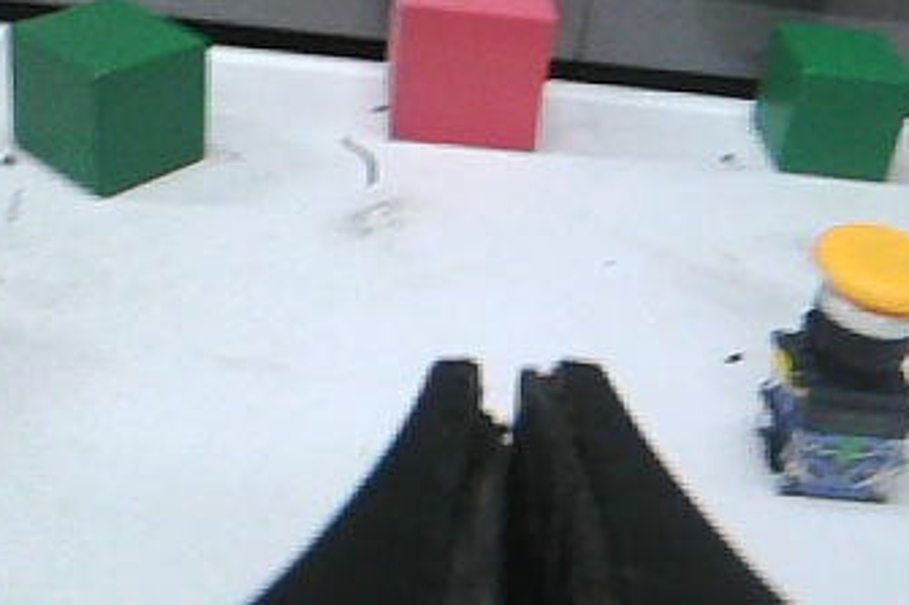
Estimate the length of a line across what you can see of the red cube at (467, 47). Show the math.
Actual size ≈ 5.9 cm
Endpoints: (392, 41), (548, 55)
Size in the image = √((548 − 392)² + (55 − 41)²) = 157 px
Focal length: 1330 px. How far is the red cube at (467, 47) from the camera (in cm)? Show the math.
Distance = focal length × actual size ÷ size in the image = 1330 × 5.9 ÷ 157 = 50.0 cm
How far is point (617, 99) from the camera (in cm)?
58.5
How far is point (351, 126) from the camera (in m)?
0.53
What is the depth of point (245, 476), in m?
0.35
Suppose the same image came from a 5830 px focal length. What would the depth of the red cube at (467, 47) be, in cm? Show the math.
Distance = focal length × actual size ÷ size in the image = 5830 × 5.9 ÷ 157 = 219.1 cm
